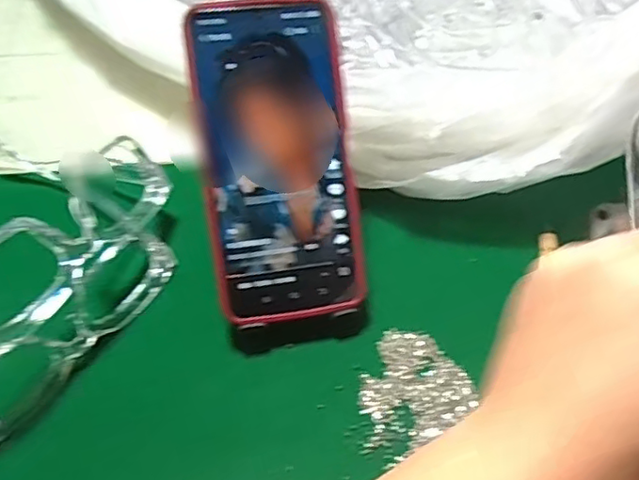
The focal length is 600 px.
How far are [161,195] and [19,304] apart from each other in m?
0.108

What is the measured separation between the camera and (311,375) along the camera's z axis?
0.337 meters

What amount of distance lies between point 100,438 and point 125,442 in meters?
0.014

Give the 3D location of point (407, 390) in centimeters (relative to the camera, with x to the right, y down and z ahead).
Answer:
(4.9, 8.4, 33.2)

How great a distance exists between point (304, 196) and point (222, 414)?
12.8 centimetres

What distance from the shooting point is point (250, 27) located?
0.321 metres

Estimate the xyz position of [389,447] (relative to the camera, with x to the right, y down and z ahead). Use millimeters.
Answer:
(37, 109, 313)

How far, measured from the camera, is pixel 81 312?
1.083 feet

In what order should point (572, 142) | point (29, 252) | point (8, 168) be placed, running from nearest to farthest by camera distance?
point (29, 252) → point (572, 142) → point (8, 168)

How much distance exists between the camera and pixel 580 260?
0.196 m

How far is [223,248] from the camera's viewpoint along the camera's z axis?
330 mm

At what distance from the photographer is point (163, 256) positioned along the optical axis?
0.371 metres

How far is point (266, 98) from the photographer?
32.5 cm

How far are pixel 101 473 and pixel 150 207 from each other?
15.3 cm

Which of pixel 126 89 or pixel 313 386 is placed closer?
pixel 313 386

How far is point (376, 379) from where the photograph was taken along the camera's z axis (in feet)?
1.098

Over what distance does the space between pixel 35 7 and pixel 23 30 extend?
0.105 ft

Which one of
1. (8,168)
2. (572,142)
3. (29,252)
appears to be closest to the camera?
(29,252)

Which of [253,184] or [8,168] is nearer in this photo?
[253,184]

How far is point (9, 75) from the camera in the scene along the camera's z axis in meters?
0.478

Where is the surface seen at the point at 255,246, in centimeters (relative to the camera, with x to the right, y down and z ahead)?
(-3.5, 0.3, 33.2)

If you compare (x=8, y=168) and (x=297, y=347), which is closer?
(x=297, y=347)
